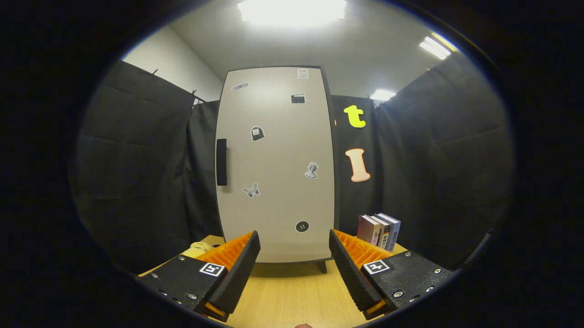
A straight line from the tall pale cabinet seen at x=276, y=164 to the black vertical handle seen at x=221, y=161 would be 15.4 centimeters long.
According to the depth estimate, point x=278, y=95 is 40.2 centimeters from the camera.
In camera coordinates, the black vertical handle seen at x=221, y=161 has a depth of 37.6 centimeters.
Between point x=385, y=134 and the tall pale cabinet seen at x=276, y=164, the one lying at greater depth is point x=385, y=134.
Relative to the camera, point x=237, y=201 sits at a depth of 39.2 centimeters.
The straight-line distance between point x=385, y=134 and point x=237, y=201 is 116.7 centimeters.
